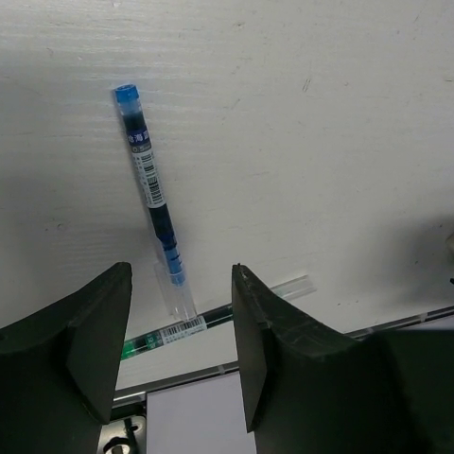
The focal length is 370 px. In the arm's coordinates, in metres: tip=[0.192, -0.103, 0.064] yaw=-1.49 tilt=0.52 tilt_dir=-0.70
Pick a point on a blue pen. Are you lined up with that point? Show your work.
Blue pen: pixel (178, 297)
Spot straight below the gripper: (144, 213)
Gap right in the image ≈ 0.017 m
Gap up in the image ≈ -0.061 m
Image right, in the arm's axes = (cos(yaw), sin(yaw)) = (cos(-1.49), sin(-1.49)) = (0.081, -0.997)
Image up, in the arm's axes = (-sin(yaw), cos(yaw)) = (0.997, 0.081)
Move = gap right × image right + gap up × image up = 0.017 × (0.081, -0.997) + (-0.061) × (0.997, 0.081) = (-0.059, -0.022) m
Goal = tip + move = (0.192, -0.103) + (-0.059, -0.022) = (0.133, -0.125) m
Length of the move = √((-0.059)² + (-0.022)²) = 0.063 m
Lined up (within 0.02 m)? 0.063 ≥ 0.02, so no
